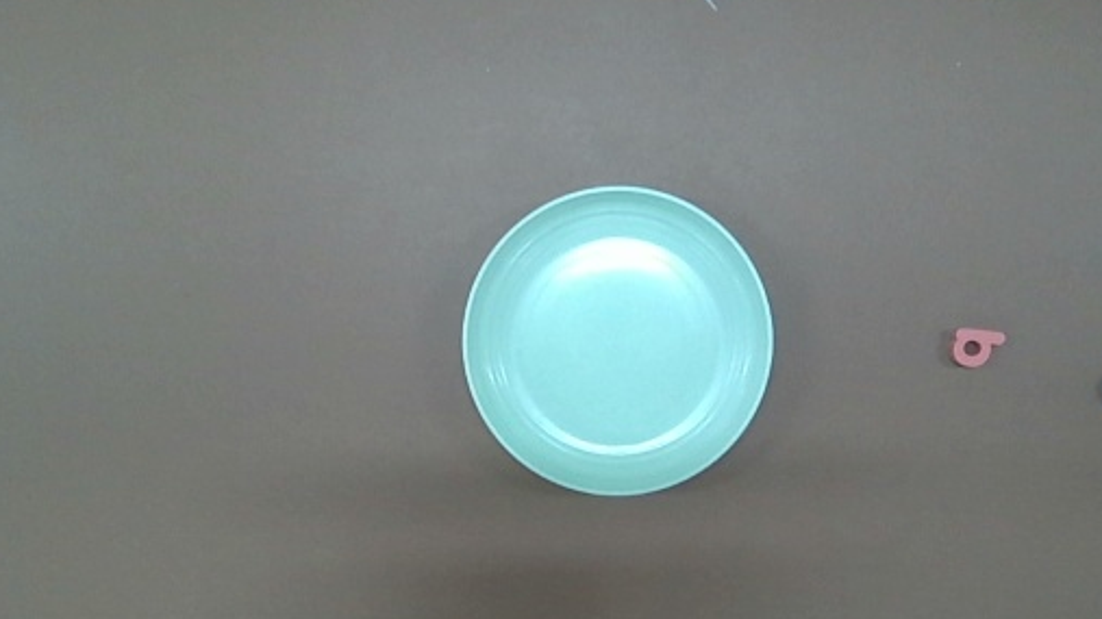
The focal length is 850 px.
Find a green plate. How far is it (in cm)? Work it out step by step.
Pixel: (616, 344)
Edge pixels: (461, 342), (772, 342)
Size in pixels = 772 − 461 = 311 px
True size ≈ 19.8 cm
Depth = focal length × true size / size in pixels = 850 × 19.8 / 311 = 54.1 cm
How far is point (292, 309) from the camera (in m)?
0.564
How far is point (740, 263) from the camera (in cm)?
52.9
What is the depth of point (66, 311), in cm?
56.8
